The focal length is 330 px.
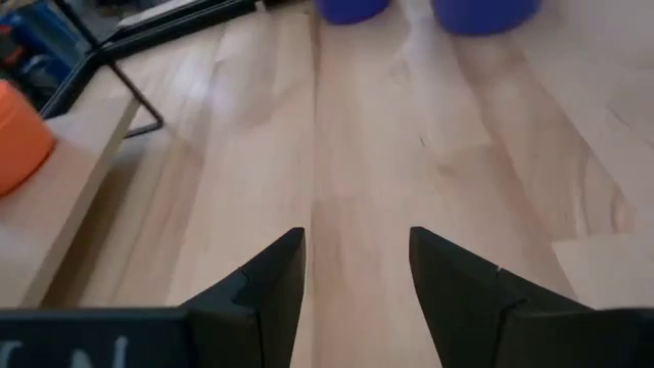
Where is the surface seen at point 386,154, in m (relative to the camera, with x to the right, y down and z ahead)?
(0.045, -0.025, 0.259)

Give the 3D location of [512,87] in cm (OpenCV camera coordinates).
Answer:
(14.6, -8.0, 26.2)

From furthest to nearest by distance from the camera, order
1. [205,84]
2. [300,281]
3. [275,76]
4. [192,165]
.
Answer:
[205,84] → [275,76] → [192,165] → [300,281]

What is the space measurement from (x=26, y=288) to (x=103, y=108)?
0.675ft

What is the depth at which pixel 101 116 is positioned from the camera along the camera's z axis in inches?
13.69

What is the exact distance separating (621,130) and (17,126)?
1.603ft

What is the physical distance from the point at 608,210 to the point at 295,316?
0.643ft

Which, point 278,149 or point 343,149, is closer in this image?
point 343,149

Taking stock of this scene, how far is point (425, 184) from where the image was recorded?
0.765 feet

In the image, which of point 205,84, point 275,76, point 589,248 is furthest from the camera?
point 205,84

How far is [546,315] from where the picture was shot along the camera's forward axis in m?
0.048

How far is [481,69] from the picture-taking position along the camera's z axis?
285 mm

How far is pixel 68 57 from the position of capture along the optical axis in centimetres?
238.5

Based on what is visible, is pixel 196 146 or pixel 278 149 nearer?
pixel 278 149

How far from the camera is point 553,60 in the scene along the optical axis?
266 millimetres

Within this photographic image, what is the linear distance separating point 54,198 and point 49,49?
9.372 ft

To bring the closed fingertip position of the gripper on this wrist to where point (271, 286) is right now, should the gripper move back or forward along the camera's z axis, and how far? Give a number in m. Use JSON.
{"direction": "back", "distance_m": 0.042}

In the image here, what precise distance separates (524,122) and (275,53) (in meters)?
0.292

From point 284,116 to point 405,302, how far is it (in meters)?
0.211

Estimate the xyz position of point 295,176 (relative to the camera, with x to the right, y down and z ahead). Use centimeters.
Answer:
(-2.8, -0.9, 27.5)

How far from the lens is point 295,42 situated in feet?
1.341

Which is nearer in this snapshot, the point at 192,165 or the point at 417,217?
the point at 417,217

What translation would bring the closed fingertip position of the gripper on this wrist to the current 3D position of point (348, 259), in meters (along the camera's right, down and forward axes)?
(0.003, 0.028, 0.107)

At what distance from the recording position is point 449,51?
1.020 ft

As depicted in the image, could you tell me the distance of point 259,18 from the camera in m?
0.484

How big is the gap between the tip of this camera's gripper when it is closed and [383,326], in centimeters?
9.9

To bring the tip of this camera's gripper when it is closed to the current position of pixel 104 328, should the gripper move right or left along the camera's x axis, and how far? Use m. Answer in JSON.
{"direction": "left", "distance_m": 0.034}
